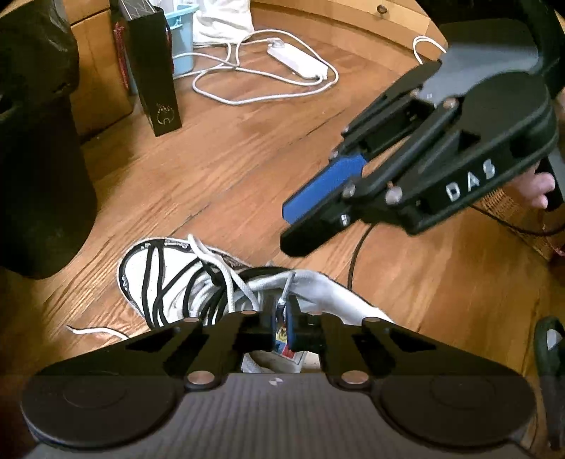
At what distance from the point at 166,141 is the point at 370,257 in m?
0.38

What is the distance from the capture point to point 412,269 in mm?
327

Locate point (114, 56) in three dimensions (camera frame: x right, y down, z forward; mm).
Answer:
(-305, -336, 331)

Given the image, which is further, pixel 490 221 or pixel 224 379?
pixel 490 221

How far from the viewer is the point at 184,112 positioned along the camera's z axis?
1.514ft

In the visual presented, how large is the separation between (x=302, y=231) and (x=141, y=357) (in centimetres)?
9.8

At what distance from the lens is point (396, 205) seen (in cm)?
9.2

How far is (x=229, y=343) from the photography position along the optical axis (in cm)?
7.9

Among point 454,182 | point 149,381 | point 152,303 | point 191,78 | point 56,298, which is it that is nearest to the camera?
point 149,381

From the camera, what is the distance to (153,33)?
259 millimetres

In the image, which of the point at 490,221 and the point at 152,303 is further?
the point at 490,221

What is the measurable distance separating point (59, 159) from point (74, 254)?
0.467 ft

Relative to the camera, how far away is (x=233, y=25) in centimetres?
62.1

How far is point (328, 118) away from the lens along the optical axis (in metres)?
0.48

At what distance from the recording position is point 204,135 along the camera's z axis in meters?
0.43

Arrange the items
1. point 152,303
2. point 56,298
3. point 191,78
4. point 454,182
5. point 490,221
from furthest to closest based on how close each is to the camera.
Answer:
point 191,78 → point 490,221 → point 56,298 → point 152,303 → point 454,182

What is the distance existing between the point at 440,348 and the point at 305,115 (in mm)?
498

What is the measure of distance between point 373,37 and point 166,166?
0.75 m

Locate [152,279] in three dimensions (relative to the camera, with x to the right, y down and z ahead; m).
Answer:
(-0.118, 0.039, 0.224)

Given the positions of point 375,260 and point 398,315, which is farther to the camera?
point 375,260

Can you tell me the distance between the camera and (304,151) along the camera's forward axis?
42.4cm

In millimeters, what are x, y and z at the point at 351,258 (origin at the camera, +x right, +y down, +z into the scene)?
(92, 27, 329)

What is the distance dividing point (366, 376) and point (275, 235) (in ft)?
0.92
